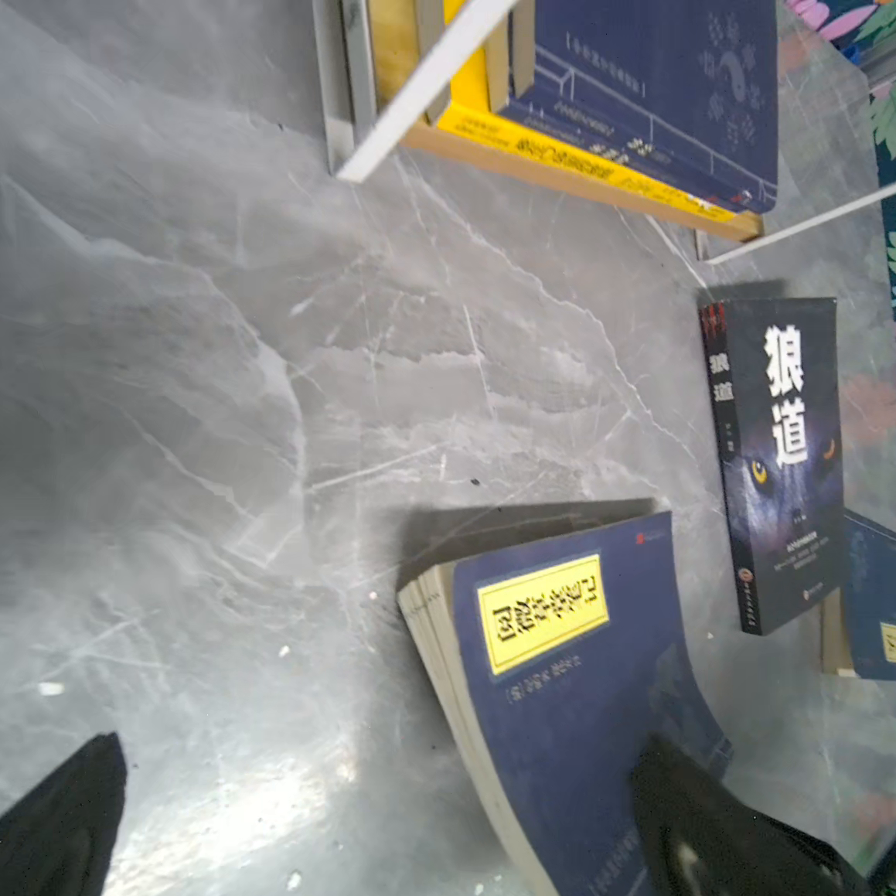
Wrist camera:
Prompt: Locate the black wolf-eye book with one point.
Response: (781, 458)

